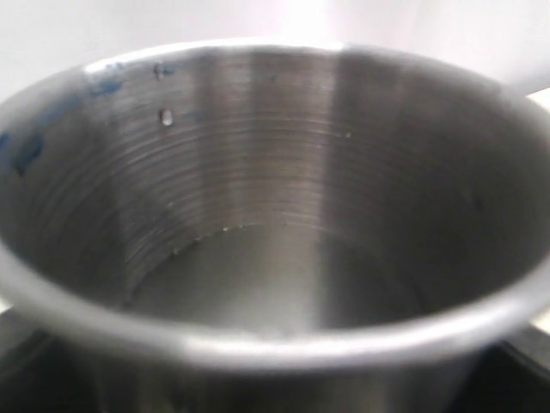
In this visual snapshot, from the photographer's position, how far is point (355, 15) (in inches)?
12.94

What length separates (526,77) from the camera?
43.0 cm

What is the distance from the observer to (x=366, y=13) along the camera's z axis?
33.1 centimetres
